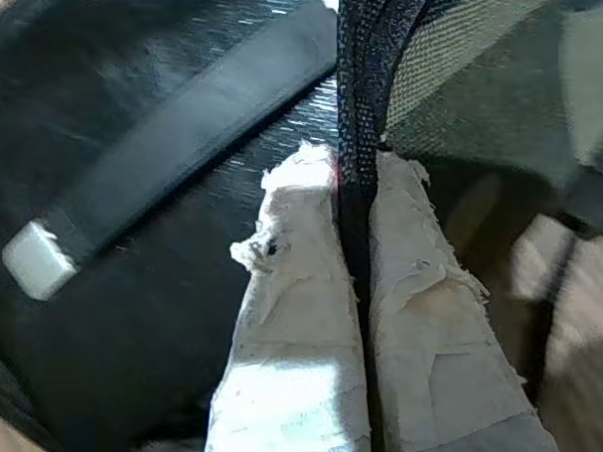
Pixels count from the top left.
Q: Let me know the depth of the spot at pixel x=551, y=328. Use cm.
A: 38.0 cm
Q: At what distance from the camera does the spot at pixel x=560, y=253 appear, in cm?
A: 37.5 cm
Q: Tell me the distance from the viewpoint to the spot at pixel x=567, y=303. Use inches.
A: 14.9 in
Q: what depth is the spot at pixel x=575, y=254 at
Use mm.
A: 374 mm
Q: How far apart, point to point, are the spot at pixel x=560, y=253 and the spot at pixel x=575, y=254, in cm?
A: 0.8 cm
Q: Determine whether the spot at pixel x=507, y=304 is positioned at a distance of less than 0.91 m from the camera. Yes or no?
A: yes
